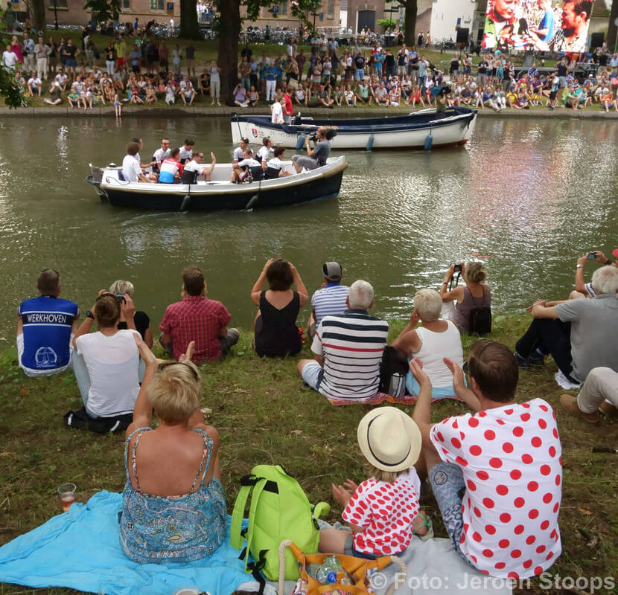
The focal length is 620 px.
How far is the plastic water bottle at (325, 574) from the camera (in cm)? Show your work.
Edges: (324, 560), (324, 584)
Real size ≈ 11.1 cm
Size in the image = 584 - 560 = 24 px
Depth = focal length · real size / size in the image = 620 · 11.1 / 24 = 286.8 cm
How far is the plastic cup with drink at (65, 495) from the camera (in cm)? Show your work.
Edges: (66, 482), (66, 511)
Real size ≈ 16.8 cm
Size in the image = 511 - 482 = 29 px
Depth = focal length · real size / size in the image = 620 · 16.8 / 29 = 359.2 cm
